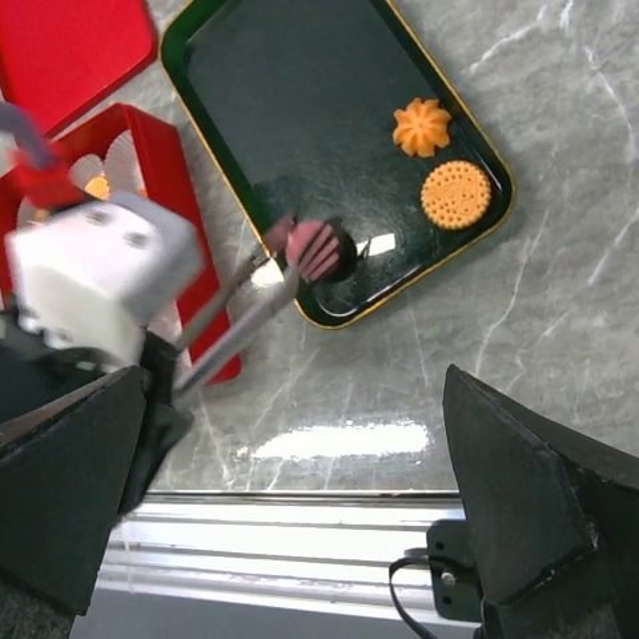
| the round orange cookie at pixel (455, 195) width estimate | 4.8 centimetres |
| the table at pixel (618, 280) vs the red box at pixel (159, 149) closest | The table |
| nearer of the flower-shaped orange cookie at pixel (422, 127) and the tray at pixel (272, 107) | The flower-shaped orange cookie |
| true width of the flower-shaped orange cookie at pixel (422, 127) | 3.8 centimetres |
